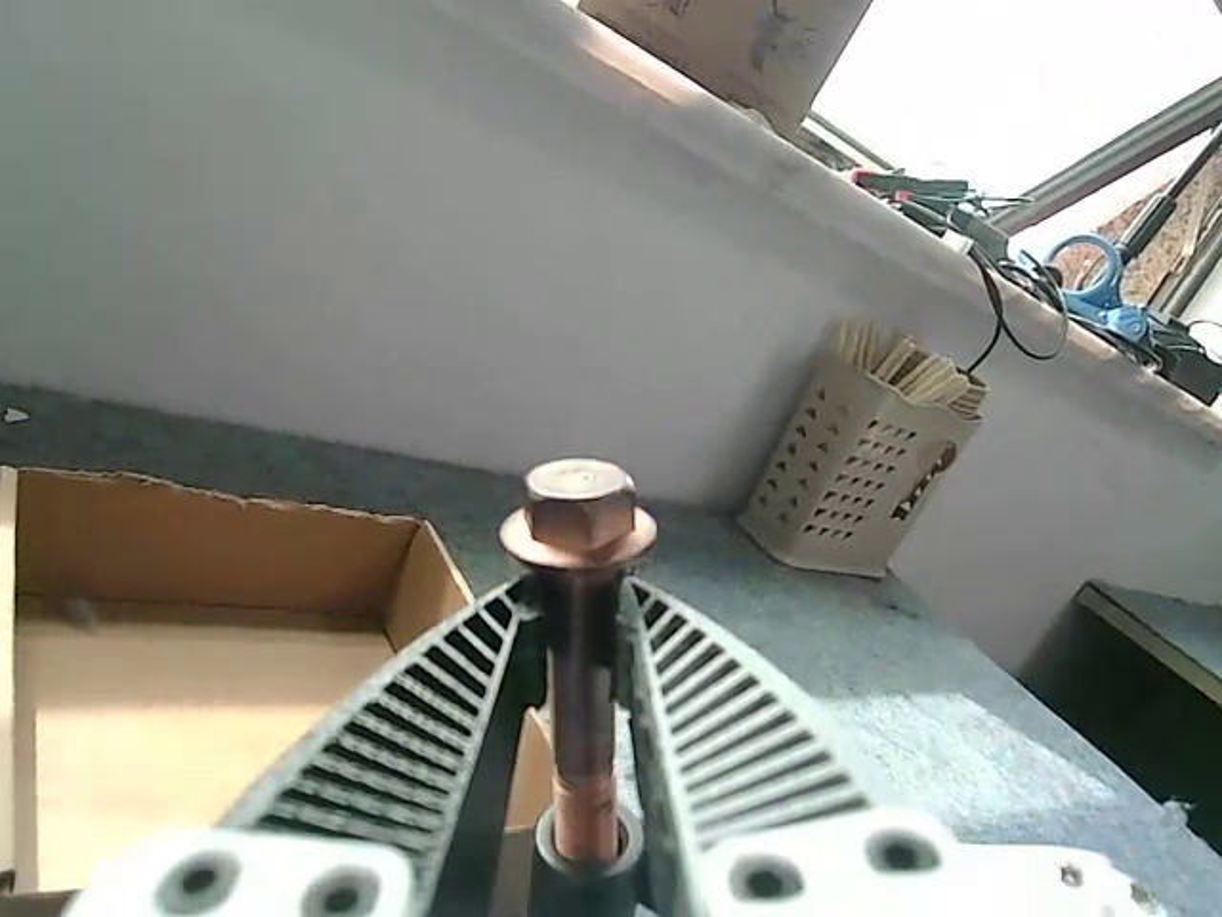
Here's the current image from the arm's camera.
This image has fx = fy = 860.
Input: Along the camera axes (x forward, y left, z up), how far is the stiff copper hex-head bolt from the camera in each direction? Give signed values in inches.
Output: (4.7, 0.2, -0.4)
